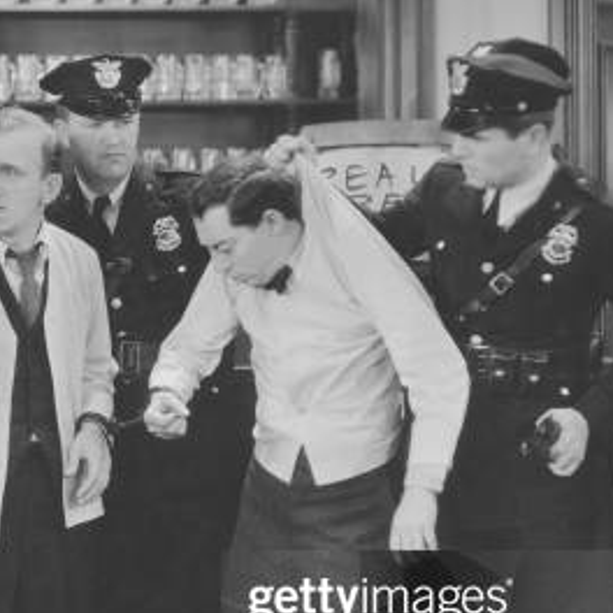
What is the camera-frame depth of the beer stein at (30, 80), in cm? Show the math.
Opposite edges: (31, 53), (24, 102)
Actual size parallel to the image plane ~ 14.8 cm
Apparent size = sqrt((31 - 24)**2 + (102 - 53)**2) = 49 px
Focal length ~ 1840 px
Distance from the camera = focal length * actual size / apparent size = 1840 * 14.8 / 49 = 555.8 cm
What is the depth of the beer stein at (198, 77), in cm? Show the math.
Opposite edges: (196, 53), (196, 102)
Actual size parallel to the image plane ~ 14.7 cm
Apparent size = 102 - 53 = 49 px
Distance from the camera = focal length * actual size / apparent size = 1840 * 14.7 / 49 = 552.0 cm
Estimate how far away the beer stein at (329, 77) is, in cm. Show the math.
Opposite edges: (330, 47), (329, 101)
Actual size parallel to the image plane ~ 16.2 cm
Apparent size = sqrt((330 - 329)**2 + (101 - 47)**2) = 54 px
Distance from the camera = focal length * actual size / apparent size = 1840 * 16.2 / 54 = 552.0 cm
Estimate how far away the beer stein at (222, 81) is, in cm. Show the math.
Opposite edges: (220, 54), (222, 102)
Actual size parallel to the image plane ~ 14.5 cm
Apparent size = sqrt((222 - 220)**2 + (102 - 54)**2) = 48 px
Distance from the camera = focal length * actual size / apparent size = 1840 * 14.5 / 48 = 555.8 cm
